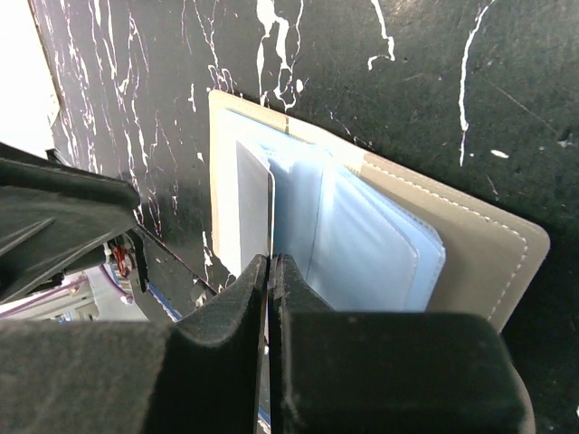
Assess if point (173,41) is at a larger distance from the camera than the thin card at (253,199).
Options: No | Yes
Yes
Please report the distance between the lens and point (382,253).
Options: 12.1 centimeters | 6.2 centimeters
12.1 centimeters
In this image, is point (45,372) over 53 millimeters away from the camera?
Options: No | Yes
No
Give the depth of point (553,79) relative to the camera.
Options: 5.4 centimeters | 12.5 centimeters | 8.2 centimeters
8.2 centimeters
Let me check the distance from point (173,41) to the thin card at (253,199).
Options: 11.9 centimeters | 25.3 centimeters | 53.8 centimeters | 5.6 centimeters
11.9 centimeters
